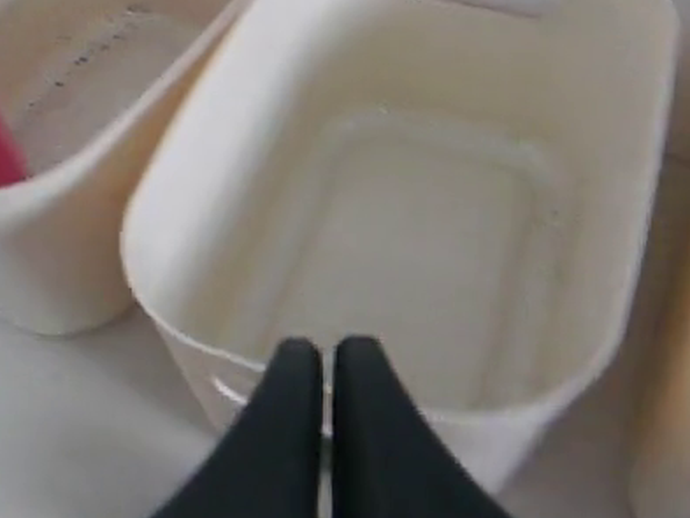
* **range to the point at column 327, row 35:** 44.3 centimetres.
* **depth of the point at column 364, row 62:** 47.8 centimetres.
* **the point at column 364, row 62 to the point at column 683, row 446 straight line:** 26.4 centimetres.
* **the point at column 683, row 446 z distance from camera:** 31.0 centimetres.
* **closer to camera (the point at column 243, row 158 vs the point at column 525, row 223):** The point at column 243, row 158.
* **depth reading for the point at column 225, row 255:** 41.4 centimetres.
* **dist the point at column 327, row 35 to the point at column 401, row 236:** 11.5 centimetres.
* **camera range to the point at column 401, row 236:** 47.1 centimetres.
